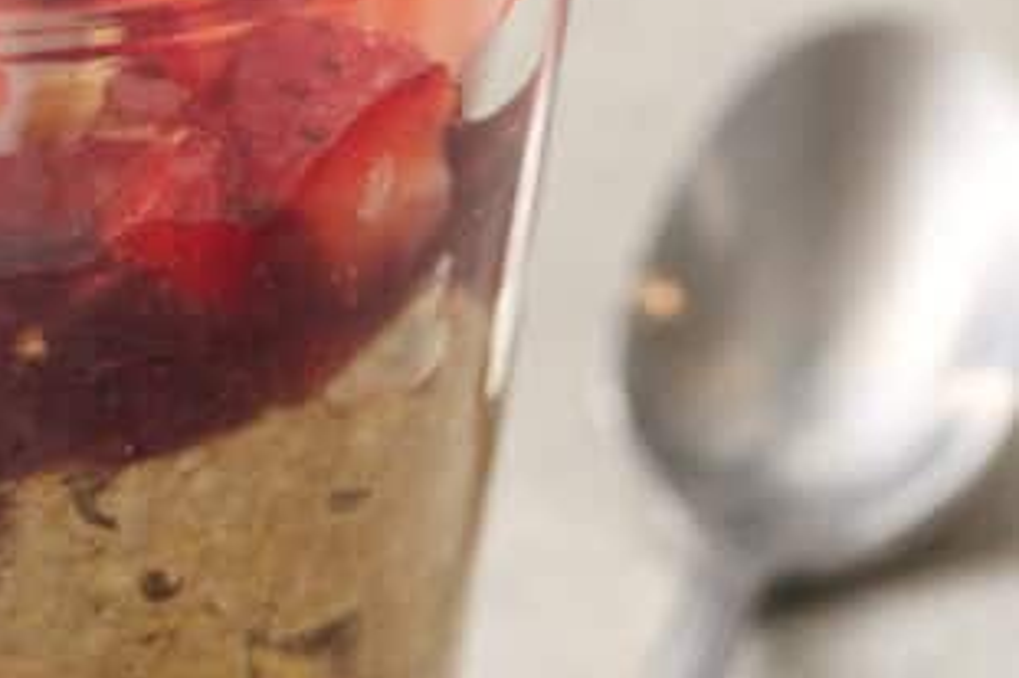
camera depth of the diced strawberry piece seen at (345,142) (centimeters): 43
